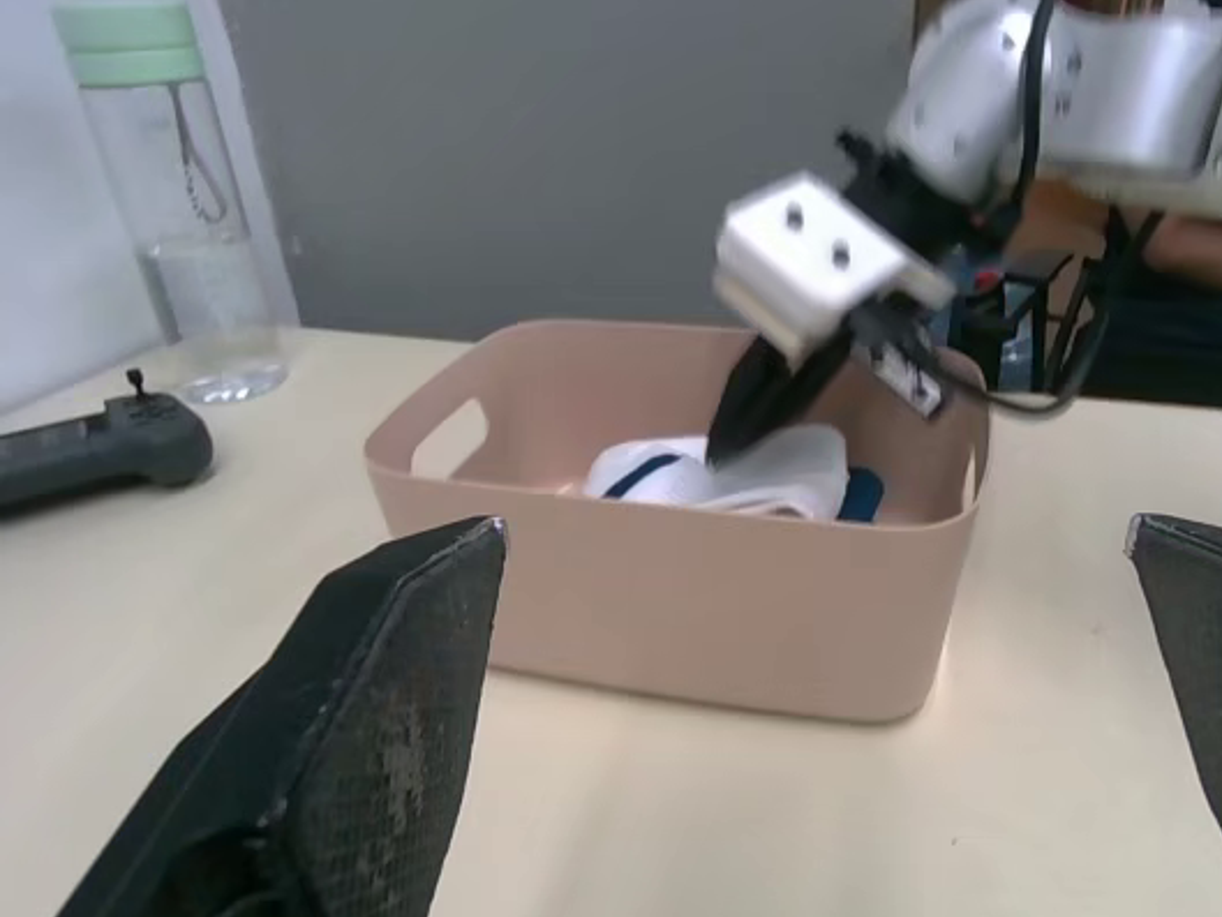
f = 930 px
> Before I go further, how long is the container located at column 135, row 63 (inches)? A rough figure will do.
Around 10 inches long.
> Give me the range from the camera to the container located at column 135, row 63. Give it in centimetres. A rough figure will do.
Somewhere near 57 centimetres.
